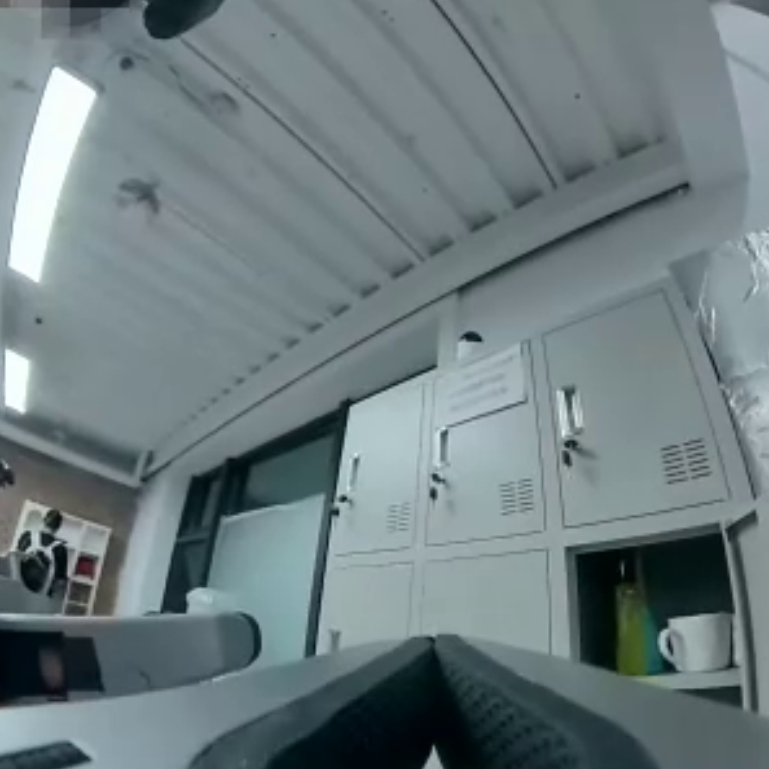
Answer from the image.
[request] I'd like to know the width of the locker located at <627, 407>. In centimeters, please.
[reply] About 25.8 centimeters, judging by the image.
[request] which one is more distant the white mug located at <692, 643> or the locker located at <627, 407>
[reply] The locker is more distant.
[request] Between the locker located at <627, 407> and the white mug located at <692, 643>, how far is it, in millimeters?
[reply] Approximately 401 millimeters.
